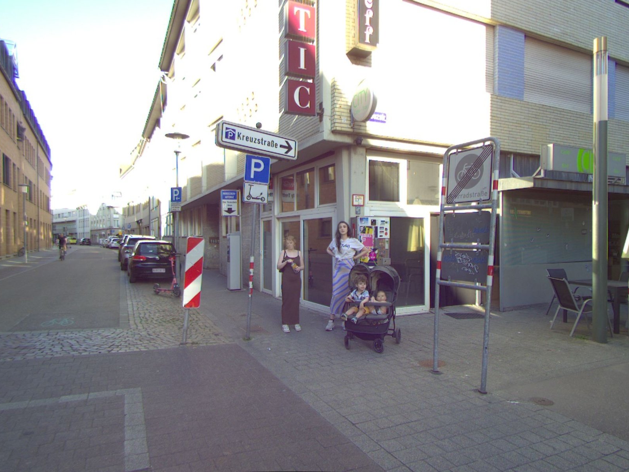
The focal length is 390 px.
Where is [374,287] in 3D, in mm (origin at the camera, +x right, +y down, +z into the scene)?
(882, 737, 5820)

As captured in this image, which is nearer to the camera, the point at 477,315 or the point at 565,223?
the point at 477,315

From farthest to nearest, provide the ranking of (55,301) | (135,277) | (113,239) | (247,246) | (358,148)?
1. (113,239)
2. (135,277)
3. (247,246)
4. (55,301)
5. (358,148)

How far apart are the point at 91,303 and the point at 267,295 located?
4.04 m

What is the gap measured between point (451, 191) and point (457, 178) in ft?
0.51

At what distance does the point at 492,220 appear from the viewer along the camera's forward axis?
27.8ft

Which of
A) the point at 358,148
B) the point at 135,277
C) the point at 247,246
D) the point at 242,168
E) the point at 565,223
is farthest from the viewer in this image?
the point at 135,277

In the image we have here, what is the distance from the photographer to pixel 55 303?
27.8ft

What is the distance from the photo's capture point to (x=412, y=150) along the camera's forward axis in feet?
25.7

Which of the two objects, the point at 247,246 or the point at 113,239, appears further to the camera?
the point at 113,239

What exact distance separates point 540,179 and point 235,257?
25.5 feet

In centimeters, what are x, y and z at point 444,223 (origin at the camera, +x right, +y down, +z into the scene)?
(152, -14, 464)

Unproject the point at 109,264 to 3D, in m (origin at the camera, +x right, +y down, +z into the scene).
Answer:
(-10.51, 1.43, 19.31)

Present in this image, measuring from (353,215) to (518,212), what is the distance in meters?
4.18

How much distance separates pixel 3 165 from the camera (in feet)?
90.6

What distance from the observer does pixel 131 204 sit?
199 ft

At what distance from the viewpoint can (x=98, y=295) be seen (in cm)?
969

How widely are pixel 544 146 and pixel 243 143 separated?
5.98m

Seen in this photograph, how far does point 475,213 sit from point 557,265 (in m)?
2.54

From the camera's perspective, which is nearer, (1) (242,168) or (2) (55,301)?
(1) (242,168)

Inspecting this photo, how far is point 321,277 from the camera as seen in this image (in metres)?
8.01

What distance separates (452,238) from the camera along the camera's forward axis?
4560 mm

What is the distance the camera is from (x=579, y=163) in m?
8.36
